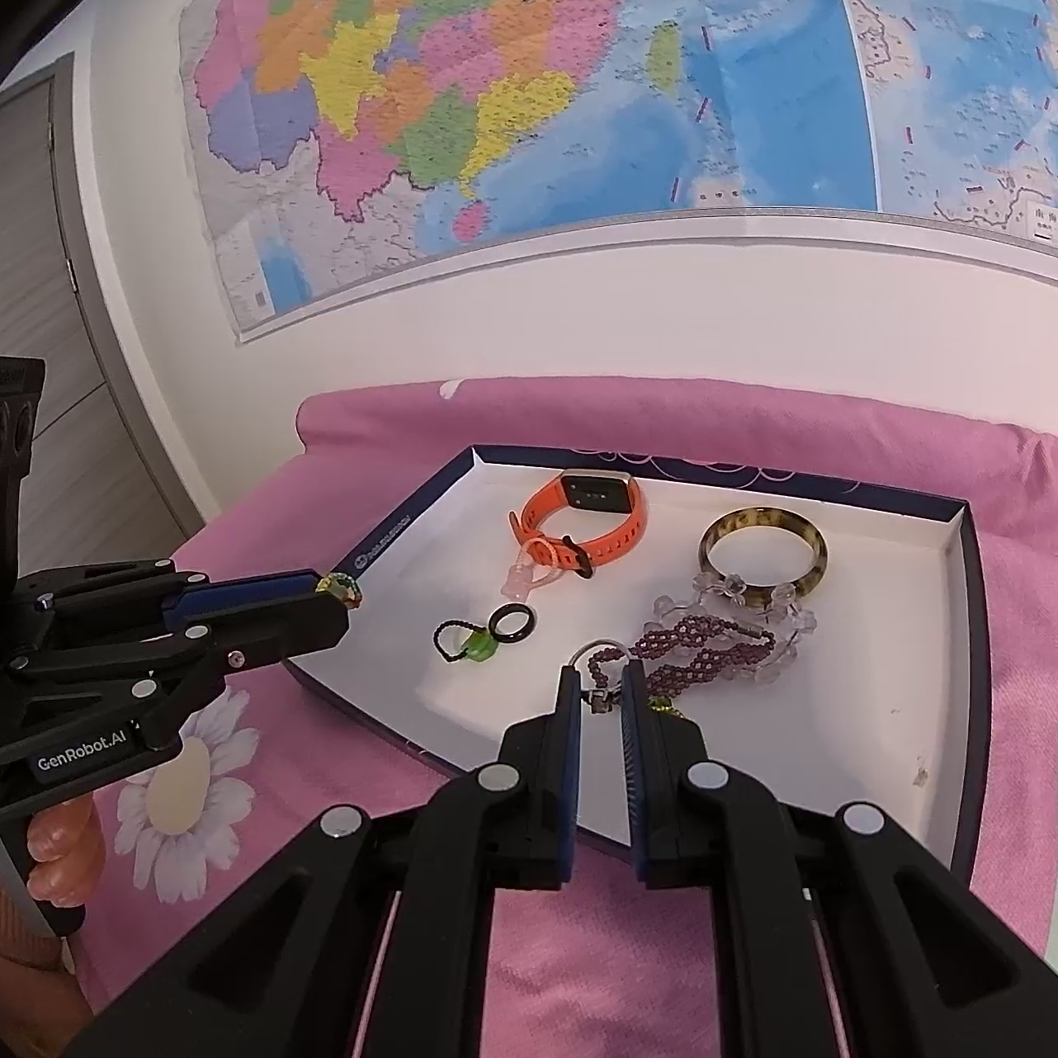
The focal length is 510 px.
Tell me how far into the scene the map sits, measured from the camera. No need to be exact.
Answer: The distance from the camera to the map is 12 inches.
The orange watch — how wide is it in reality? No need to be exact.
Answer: The breadth of the orange watch is about 3 inches.
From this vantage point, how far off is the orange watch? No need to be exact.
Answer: Along the camera's viewing axis, the orange watch is 11 inches out.
